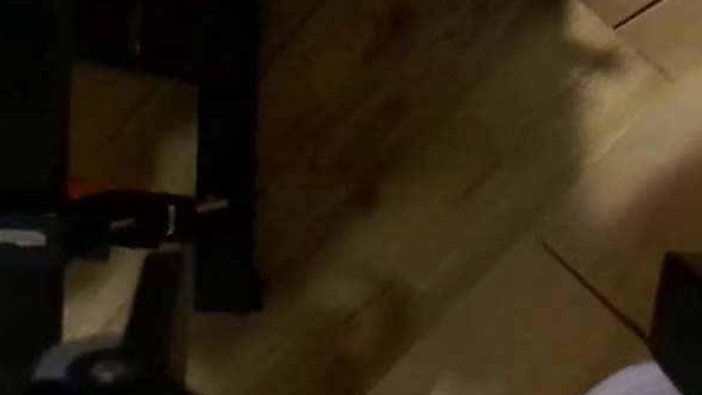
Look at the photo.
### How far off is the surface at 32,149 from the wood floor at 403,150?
831 millimetres

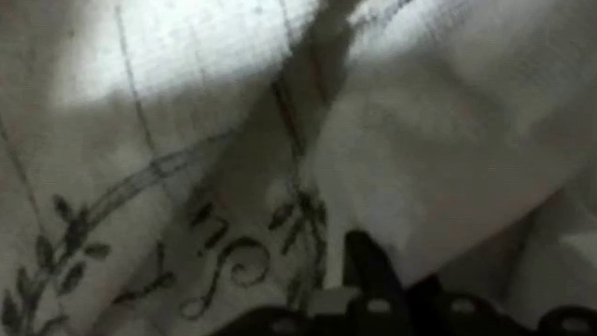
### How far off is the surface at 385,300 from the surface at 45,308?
87 millimetres

